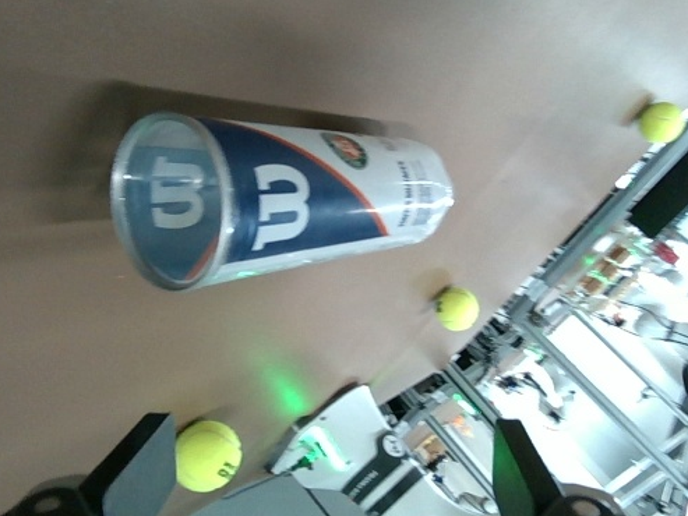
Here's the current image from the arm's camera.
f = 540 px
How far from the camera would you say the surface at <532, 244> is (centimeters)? About 111.0 cm.
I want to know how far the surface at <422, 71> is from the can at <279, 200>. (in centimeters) About 17.7 cm.
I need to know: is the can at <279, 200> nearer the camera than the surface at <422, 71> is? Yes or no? Yes.
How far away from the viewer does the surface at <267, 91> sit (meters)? About 0.276 m.
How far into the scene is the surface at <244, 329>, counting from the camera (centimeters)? About 47.0 cm.
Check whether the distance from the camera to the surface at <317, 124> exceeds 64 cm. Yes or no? No.
